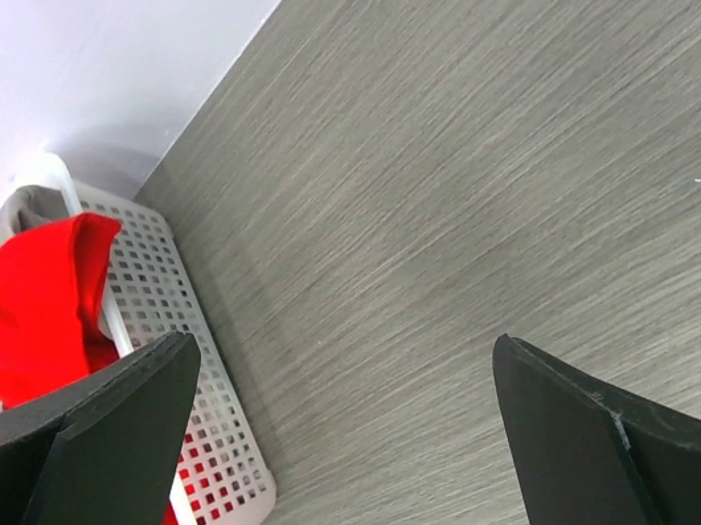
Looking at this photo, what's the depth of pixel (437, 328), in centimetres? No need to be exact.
32 centimetres
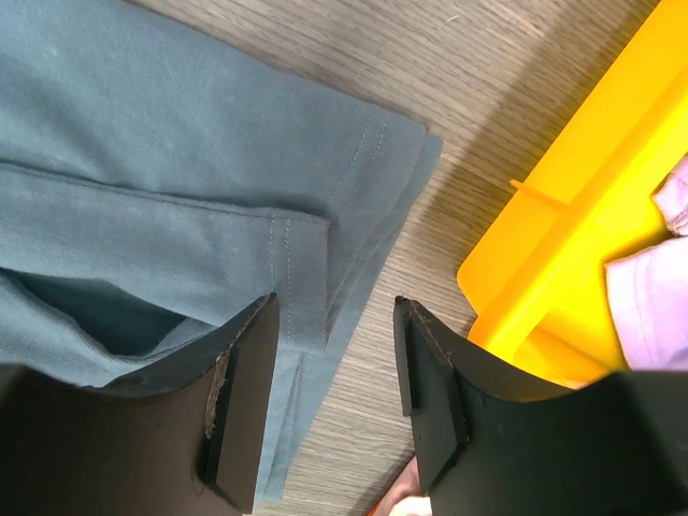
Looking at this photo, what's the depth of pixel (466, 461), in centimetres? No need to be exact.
7 centimetres
